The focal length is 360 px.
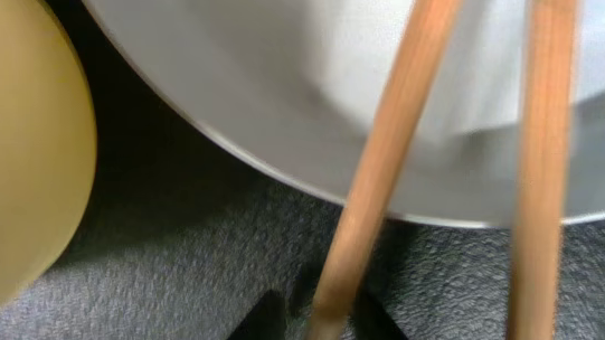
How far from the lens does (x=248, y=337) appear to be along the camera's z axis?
68 mm

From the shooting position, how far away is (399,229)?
9.6 cm

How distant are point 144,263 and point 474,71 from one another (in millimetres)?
105

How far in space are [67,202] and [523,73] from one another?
0.114 m

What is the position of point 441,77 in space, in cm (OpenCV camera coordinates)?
(3.4, -2.3, 8.8)

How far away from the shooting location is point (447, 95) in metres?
0.088

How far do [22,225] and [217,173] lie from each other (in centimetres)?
4.4

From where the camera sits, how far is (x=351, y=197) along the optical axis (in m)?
0.077

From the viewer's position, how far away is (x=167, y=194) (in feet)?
0.343

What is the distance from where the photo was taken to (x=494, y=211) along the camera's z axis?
7.6 cm

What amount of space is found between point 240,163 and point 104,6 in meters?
0.047

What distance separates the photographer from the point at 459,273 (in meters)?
0.095

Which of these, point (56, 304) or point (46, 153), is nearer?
point (46, 153)

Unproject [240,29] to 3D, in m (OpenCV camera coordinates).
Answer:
(-0.015, -0.035, 0.090)

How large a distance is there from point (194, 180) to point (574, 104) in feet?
0.325

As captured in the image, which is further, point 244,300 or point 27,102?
point 244,300

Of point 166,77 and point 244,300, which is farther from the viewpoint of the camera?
point 244,300

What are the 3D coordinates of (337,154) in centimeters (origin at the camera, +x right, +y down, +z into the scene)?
(0.8, -0.3, 8.4)

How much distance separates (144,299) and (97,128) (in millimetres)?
52

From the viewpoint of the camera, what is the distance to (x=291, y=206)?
100 mm

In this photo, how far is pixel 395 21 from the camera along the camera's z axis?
87 millimetres
